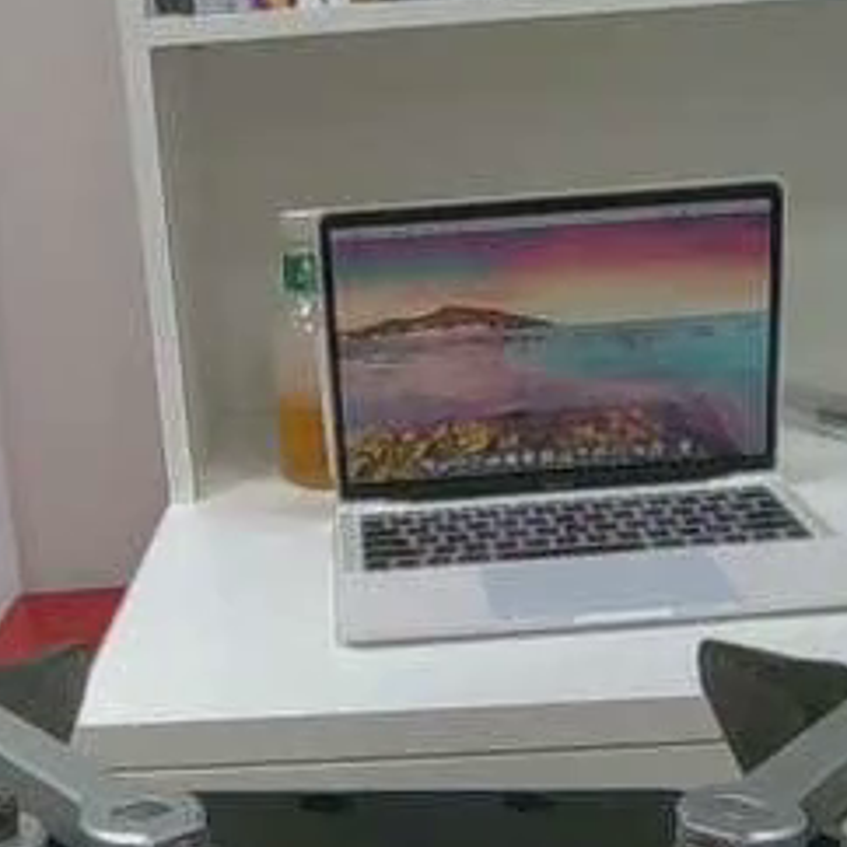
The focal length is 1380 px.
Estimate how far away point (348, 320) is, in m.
0.906
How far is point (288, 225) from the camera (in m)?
0.987
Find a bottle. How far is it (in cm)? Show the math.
Pixel: (302, 442)
Endpoints: (290, 211), (305, 484)
Apparent size = sqrt((305 - 290)**2 + (484 - 211)**2) = 273 px
Actual size ~ 20.1 cm
Depth = focal length * actual size / apparent size = 1380 * 20.1 / 273 = 101.6 cm
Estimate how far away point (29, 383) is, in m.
1.253
